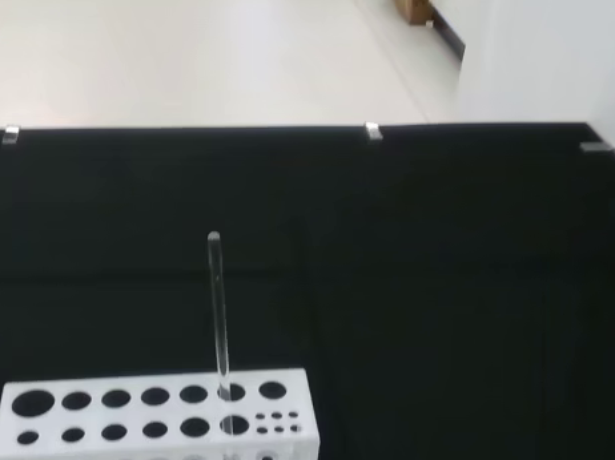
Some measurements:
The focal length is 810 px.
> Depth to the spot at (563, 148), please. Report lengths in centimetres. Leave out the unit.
115.6
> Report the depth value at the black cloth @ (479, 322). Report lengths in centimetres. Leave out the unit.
83.4
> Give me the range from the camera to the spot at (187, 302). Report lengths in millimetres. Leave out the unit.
824
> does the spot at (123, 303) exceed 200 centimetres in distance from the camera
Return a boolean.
false
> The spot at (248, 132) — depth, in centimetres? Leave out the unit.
113.2
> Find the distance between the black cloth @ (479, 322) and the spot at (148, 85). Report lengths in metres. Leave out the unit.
2.072
